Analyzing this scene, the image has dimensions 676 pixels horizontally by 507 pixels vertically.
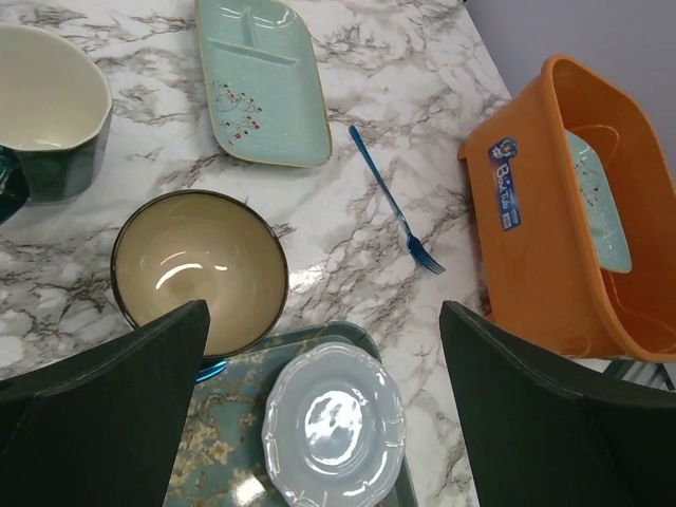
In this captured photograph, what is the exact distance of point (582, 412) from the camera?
0.202 ft

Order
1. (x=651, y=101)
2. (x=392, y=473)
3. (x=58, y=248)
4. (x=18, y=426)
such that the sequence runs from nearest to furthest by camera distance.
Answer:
(x=18, y=426) → (x=58, y=248) → (x=392, y=473) → (x=651, y=101)

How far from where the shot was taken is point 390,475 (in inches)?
14.89

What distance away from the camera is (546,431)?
2.87 inches

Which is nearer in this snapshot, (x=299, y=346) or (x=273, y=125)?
(x=299, y=346)

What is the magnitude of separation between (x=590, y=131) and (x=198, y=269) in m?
0.632

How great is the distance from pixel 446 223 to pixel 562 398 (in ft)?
1.677

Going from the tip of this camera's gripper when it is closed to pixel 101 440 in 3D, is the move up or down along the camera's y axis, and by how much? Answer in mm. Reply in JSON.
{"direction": "down", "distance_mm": 19}

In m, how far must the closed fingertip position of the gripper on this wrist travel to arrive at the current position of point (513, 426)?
0.078

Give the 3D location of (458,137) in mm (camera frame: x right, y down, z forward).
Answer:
(183, -187, 638)

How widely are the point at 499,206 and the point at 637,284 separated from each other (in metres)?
0.270

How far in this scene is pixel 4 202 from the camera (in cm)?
27.1

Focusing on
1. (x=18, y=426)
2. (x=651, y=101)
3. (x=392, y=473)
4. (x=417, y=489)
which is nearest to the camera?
(x=18, y=426)

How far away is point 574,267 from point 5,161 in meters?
0.478

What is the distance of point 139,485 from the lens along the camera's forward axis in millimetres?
100

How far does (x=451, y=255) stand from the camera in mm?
548

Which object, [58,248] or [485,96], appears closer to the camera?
[58,248]

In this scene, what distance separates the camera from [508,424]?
89 mm

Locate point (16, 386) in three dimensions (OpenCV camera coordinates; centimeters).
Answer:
(-6.1, 2.4, 7.7)

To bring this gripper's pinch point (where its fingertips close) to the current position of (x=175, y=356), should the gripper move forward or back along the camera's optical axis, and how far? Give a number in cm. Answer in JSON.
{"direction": "back", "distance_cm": 2.7}

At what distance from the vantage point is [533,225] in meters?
0.476

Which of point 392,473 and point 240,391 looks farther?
point 392,473

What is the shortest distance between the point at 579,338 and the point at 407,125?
34.9cm

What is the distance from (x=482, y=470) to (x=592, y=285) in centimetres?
36.2

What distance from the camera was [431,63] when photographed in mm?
661

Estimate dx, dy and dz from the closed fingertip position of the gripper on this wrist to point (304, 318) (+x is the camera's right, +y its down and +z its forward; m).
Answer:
(-0.029, 0.040, 0.260)

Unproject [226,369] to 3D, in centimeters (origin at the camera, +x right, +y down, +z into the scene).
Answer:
(-9.7, 9.4, 35.0)
